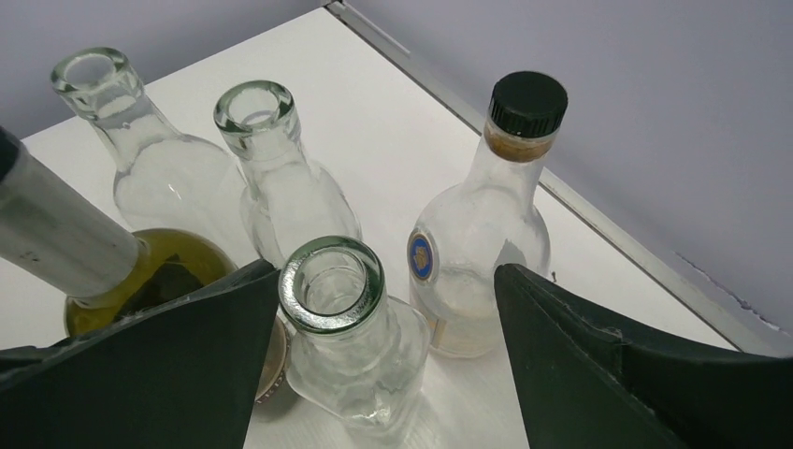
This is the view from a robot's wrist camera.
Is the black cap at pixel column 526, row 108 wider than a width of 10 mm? Yes.
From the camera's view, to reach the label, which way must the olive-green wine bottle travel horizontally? Right.
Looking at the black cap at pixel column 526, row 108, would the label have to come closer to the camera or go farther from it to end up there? Closer.
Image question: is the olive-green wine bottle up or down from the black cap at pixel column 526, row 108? Down.
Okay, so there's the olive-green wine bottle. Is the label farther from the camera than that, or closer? Farther.
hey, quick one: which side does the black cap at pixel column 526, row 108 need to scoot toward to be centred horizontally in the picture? Left.
